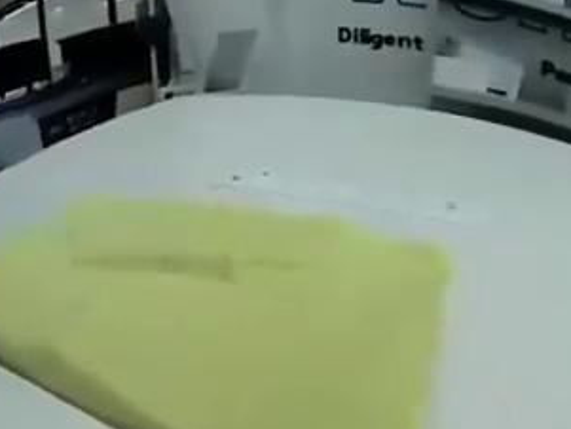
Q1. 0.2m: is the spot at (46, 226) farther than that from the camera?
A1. Yes

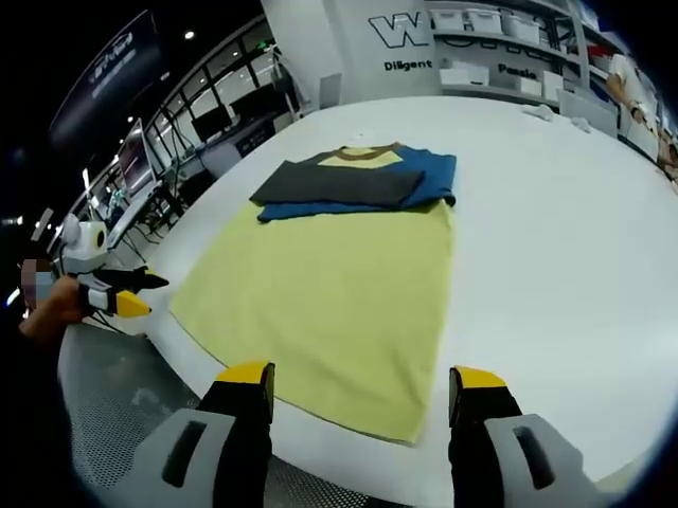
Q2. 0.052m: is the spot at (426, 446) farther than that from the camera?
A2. Yes

